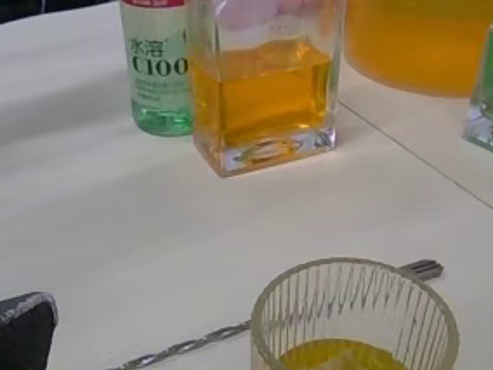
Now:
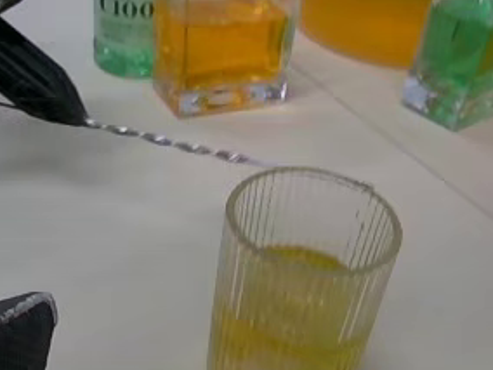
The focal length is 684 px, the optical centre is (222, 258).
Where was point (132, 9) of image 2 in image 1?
[166, 67]
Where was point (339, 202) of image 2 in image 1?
[385, 294]
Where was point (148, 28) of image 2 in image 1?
[183, 84]
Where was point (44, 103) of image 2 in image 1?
moved
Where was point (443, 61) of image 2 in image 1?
out of view
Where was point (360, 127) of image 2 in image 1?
[419, 169]
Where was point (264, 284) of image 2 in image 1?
out of view
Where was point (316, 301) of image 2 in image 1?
out of view
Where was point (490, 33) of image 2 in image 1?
out of view
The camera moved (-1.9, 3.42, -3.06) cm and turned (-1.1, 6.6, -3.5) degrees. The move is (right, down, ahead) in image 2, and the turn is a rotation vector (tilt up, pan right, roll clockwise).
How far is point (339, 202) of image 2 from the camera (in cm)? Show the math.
Match in image 1: (385, 294)
Lens distortion: small
Corrected for the turn = (385, 294) rotated by (1.1, -6.6, 3.5) degrees = (302, 288)
Disparity in y = 288 - 202 = 86 px
Pixels from centre = 288 - 258 = 30 px
Depth = (focal length · move down - pixels from centre · move ahead) / disparity = (684 · 3.42 - 30 · (-3.06)) / 86 = (2339.28 - (-91.8)) / 86 = 2431.08 / 86 = 28.3 cm
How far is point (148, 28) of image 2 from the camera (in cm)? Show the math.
Match in image 1: (183, 84)
Lens distortion: small
Corrected for the turn = (183, 84) rotated by (1.1, -6.6, 3.5) degrees = (114, 63)
Disparity in y = 63 - 28 = 35 px
Pixels from centre = 63 - 258 = -195 px
Depth = (focal length · move down - pixels from centre · move ahead) / disparity = (684 · 3.42 - (-195) · (-3.06)) / 35 = (2339.28 - 596.7) / 35 = 1742.58 / 35 = 49.8 cm
